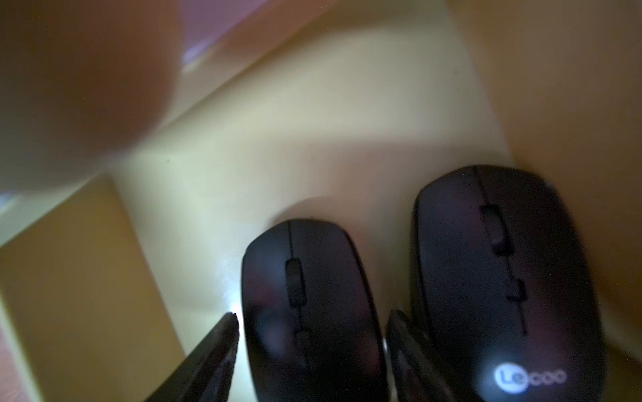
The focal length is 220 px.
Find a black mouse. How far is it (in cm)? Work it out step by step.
Position in the image: (313, 332)
Opposite edges: (244, 322), (374, 306)
Size in the image = √((374 - 244)² + (322 - 306)²) = 131 px
Real size ≈ 5.2 cm
Distance = focal length × real size / size in the image = 220 × 5.2 / 131 = 8.7 cm
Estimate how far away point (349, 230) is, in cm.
11.2
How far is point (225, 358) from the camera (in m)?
0.082
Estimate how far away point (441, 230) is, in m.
0.084
